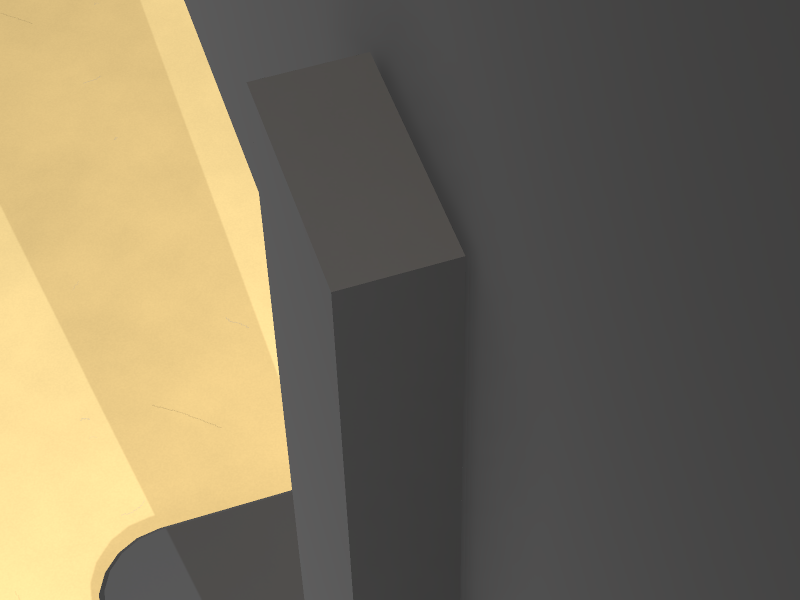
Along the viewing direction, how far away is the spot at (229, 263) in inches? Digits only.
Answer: 27.7
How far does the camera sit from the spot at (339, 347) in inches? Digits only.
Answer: 13.7
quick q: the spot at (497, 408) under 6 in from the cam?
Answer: nope
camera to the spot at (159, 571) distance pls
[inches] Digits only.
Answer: 24.0
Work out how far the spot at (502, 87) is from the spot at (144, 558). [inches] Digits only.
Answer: 14.0
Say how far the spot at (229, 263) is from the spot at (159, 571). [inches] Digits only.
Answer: 5.4
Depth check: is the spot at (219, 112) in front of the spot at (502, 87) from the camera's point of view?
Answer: nope
